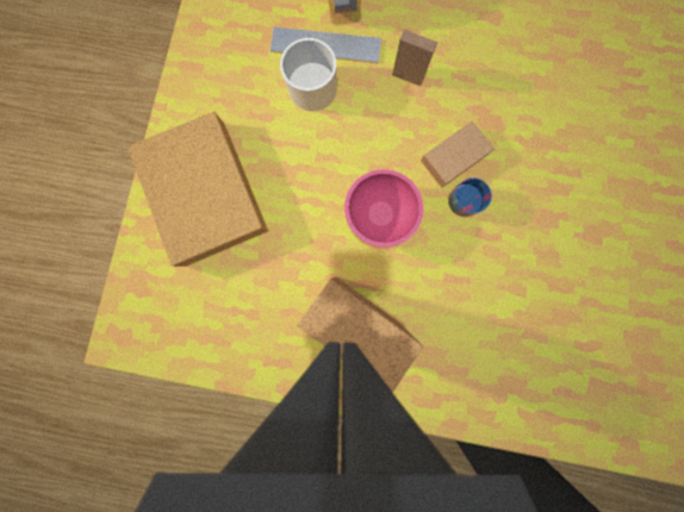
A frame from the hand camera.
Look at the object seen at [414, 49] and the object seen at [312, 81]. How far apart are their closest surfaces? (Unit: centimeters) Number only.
6.6

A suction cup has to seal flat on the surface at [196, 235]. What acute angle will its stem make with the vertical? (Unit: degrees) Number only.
0

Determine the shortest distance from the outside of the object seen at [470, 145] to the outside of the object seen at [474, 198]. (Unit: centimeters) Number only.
0.8

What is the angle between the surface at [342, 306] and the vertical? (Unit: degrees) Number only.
90

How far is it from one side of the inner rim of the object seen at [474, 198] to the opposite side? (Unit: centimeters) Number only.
3.6

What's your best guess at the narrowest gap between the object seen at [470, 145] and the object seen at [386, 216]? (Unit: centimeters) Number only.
3.6

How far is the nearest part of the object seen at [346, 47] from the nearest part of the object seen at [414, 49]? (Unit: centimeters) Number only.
2.1

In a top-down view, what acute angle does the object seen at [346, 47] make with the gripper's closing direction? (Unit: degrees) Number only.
6

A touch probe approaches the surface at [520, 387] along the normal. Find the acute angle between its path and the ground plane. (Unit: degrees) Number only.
90

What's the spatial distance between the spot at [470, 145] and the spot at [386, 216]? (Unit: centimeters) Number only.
11.9

